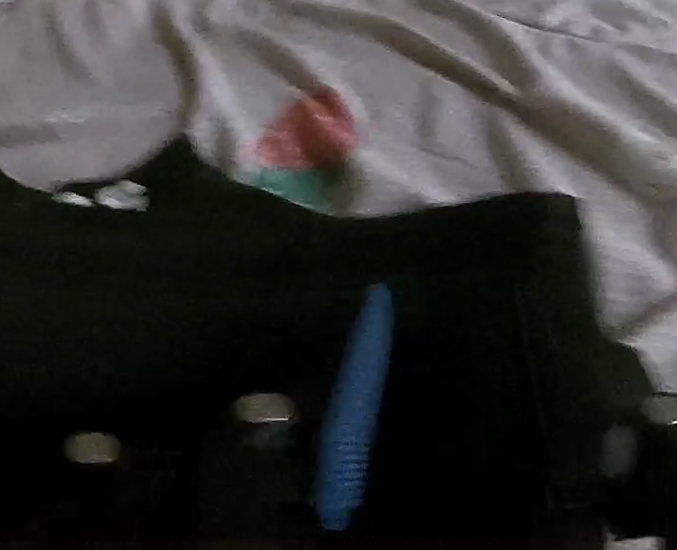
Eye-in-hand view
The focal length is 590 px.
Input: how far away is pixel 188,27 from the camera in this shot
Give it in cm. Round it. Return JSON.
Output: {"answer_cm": 32}
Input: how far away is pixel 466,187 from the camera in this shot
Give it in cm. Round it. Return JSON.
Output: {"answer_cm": 20}
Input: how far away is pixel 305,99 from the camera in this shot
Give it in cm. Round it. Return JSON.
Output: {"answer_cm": 25}
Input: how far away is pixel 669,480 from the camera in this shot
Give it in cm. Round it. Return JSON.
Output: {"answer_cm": 7}
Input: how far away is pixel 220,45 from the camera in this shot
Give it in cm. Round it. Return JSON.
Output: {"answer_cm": 29}
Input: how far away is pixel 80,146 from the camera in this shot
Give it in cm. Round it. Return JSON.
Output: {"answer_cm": 27}
